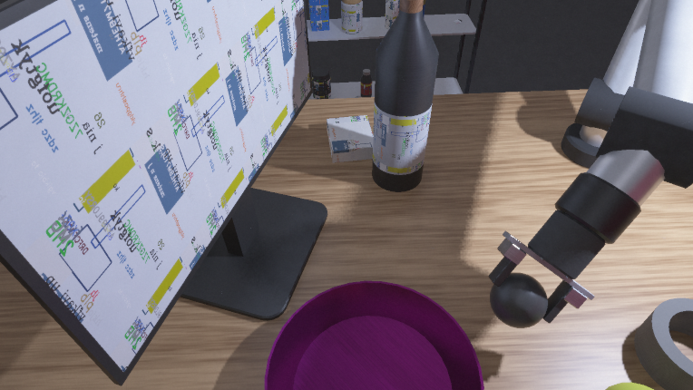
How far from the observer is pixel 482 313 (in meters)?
0.596

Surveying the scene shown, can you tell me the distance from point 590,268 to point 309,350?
414mm

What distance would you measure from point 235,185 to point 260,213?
15.8 centimetres

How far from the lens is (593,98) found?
2.402 feet

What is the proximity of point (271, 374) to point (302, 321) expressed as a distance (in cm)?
7.5

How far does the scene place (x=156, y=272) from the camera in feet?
1.440

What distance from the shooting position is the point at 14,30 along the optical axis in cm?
25.7

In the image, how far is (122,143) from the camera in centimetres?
35.8

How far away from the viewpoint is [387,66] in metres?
0.603

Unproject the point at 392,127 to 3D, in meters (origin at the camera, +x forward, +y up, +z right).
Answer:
(0.666, 0.101, 0.068)

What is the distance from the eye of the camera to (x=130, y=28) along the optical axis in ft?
1.121

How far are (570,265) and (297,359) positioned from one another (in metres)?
0.330

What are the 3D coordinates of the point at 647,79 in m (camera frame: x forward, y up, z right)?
(0.487, 0.127, 0.329)

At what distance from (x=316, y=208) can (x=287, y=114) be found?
0.155m

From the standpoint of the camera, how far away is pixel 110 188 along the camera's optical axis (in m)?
0.356

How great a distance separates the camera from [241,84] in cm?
52.7

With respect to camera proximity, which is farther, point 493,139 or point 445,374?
point 493,139

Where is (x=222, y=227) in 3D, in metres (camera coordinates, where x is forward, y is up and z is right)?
(0.554, -0.040, -0.154)

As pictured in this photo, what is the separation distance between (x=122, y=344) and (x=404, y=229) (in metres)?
0.420
